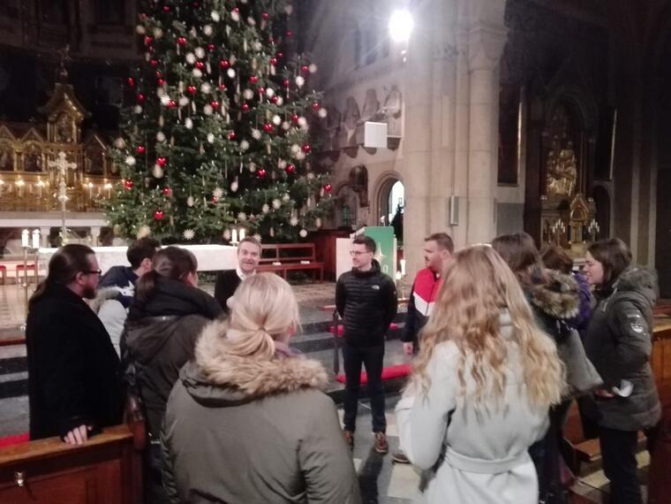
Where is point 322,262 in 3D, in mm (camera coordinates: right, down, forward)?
(-280, 222, 12094)

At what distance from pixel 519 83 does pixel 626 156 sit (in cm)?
414

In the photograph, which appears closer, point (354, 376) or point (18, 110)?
point (354, 376)

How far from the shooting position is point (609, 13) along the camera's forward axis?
1323 cm

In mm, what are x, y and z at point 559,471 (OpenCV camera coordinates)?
(964, 945, 2379)

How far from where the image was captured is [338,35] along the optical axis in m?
14.8

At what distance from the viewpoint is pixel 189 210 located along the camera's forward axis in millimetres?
10086

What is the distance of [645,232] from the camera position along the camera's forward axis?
13.6 m

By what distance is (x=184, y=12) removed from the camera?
35.3 feet

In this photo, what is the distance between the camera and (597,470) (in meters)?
3.69

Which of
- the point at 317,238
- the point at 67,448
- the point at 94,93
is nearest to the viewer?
the point at 67,448

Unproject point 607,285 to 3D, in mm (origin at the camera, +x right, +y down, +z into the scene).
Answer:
(1441, 175, 2920)

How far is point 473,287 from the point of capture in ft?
5.79

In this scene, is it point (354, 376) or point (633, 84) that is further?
point (633, 84)

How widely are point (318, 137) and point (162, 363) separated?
13.3 meters

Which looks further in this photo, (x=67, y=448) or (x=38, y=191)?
(x=38, y=191)

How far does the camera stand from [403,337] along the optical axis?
14.5 feet

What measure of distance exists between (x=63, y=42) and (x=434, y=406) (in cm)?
1617

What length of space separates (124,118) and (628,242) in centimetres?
1207

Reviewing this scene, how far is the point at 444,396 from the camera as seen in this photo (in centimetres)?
167

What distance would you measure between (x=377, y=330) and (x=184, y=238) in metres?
7.04

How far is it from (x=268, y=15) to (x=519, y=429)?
11.2 metres

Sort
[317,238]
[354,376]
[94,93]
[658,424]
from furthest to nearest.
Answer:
[94,93] > [317,238] > [354,376] > [658,424]
